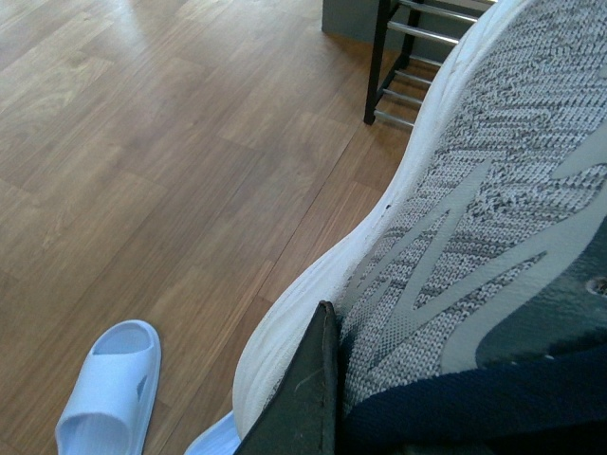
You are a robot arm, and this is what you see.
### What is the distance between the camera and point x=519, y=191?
It's about 7.6 cm away.

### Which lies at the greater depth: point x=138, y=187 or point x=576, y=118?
Probably point x=138, y=187.

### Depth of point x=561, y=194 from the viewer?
It's roughly 6.9 cm from the lens.

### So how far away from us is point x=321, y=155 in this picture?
I'd say 67.9 cm.

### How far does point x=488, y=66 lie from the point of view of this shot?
Around 12.1 cm.

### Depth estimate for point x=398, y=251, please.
Close to 8.8 cm.

